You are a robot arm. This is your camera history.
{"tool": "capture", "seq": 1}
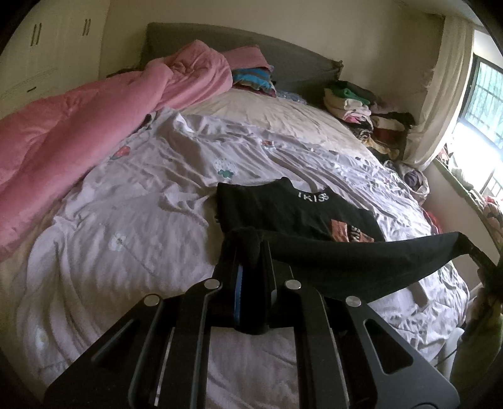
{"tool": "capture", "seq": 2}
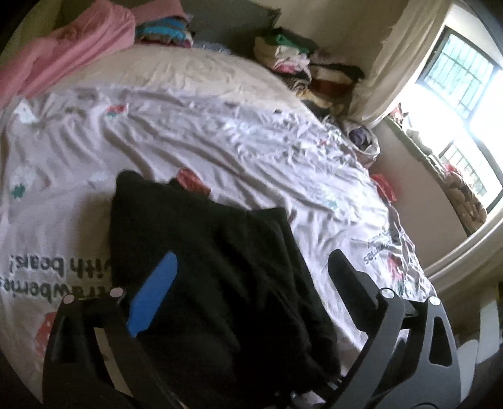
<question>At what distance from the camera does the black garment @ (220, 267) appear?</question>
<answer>16.6 cm</answer>
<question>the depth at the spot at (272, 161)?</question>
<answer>38.9 cm</answer>
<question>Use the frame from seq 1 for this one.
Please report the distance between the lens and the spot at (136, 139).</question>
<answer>46.7 cm</answer>
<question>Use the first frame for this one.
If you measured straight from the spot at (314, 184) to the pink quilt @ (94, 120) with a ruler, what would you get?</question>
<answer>59.5 cm</answer>
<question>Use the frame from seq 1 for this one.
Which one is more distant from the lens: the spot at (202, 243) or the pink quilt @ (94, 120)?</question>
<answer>the pink quilt @ (94, 120)</answer>
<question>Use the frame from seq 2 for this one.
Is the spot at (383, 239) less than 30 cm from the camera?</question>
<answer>no</answer>
